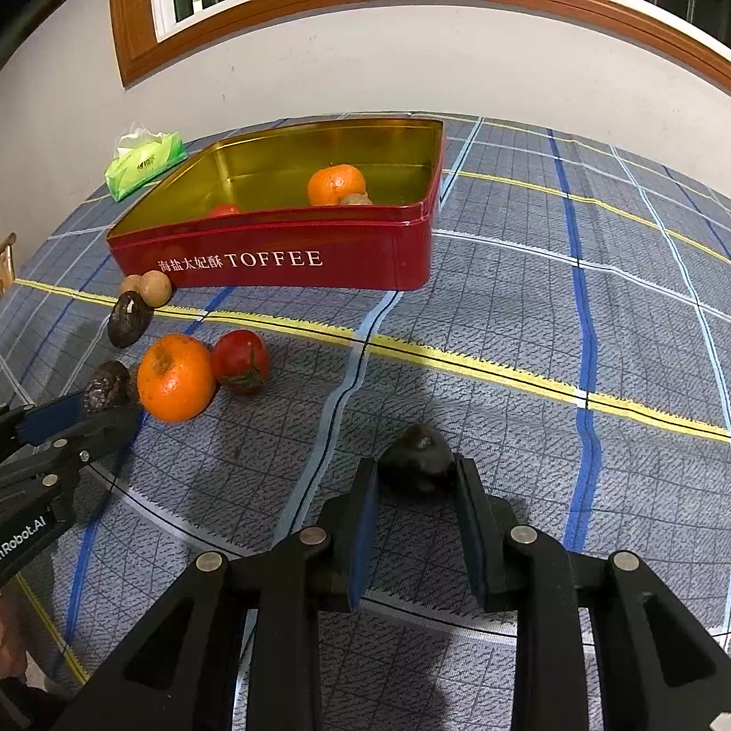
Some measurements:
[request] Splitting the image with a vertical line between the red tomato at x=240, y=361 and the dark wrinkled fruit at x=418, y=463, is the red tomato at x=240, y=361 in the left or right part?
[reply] left
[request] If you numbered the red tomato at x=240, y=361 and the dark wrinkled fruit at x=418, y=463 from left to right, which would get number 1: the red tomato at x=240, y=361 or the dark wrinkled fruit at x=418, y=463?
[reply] the red tomato
